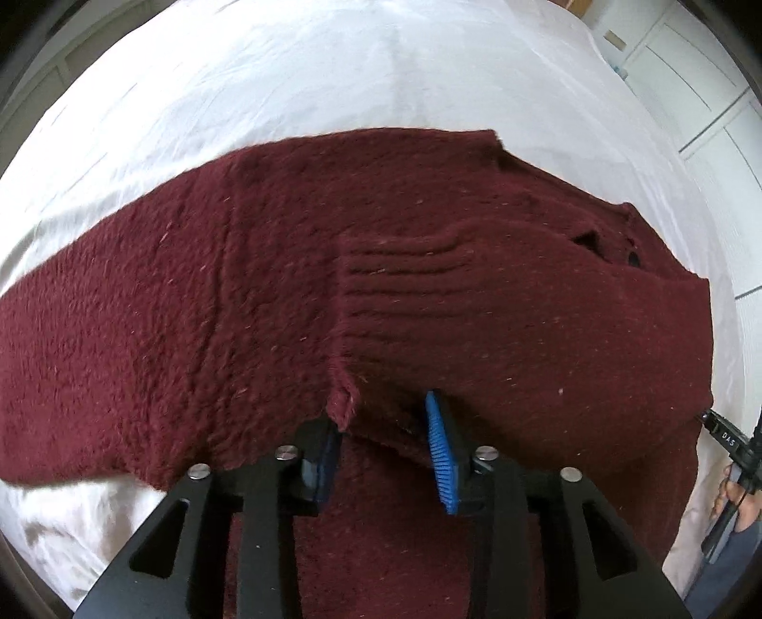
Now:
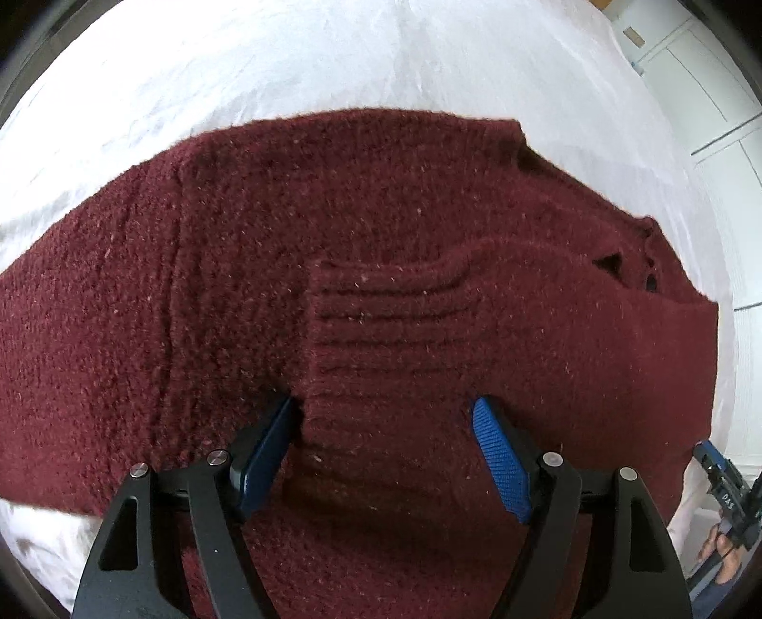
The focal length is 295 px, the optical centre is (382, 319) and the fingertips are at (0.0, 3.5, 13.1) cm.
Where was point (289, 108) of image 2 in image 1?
[313, 129]
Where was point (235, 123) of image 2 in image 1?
[270, 140]
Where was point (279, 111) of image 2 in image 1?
[305, 131]
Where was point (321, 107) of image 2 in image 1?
[337, 128]
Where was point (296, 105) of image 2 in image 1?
[317, 127]
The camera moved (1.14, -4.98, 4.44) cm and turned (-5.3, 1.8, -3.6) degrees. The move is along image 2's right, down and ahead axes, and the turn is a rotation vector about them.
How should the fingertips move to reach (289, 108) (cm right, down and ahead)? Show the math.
Same point in image 1: (313, 129)
Lens distortion: too large to triangulate
Estimated depth ≈ 21.6 cm
Right of the camera ≈ -8.8 cm
Down from the camera ≈ -19.9 cm
Offset = (right, down, depth) - fingertips = (-8.8, -19.9, 21.6) - (0.0, 3.5, 13.1) = (-8.8, -23.4, 8.5) cm
If I closed now, would that point be between the fingertips? no
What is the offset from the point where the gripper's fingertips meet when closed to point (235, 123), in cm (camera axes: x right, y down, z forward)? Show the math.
Same point in image 1: (270, 140)
Lens distortion: too large to triangulate
Estimated depth ≈ 20.0 cm
Right of the camera ≈ -13.5 cm
Down from the camera ≈ -17.9 cm
Offset = (right, down, depth) - fingertips = (-13.5, -17.9, 20.0) - (0.0, 3.5, 13.1) = (-13.5, -21.4, 6.9) cm
If I closed now, would that point be between the fingertips? no
